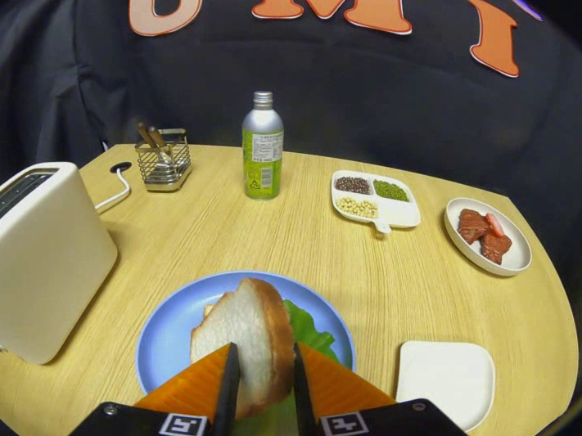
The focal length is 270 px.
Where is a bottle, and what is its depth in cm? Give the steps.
Position in the image: (262, 147)
Edges: (241, 145), (282, 145)
Span in the image = 282 - 241 = 41 px
True span ≈ 6.2 cm
Depth = focal length * true span / span in the image = 270 * 6.2 / 41 = 40.8 cm
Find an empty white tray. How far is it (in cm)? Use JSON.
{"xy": [445, 379], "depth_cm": 20.1}
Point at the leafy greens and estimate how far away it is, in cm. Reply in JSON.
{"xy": [312, 330], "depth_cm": 24.4}
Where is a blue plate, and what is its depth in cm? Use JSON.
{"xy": [164, 343], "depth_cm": 23.0}
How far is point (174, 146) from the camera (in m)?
0.420
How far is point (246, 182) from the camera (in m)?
0.441
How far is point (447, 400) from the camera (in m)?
0.181
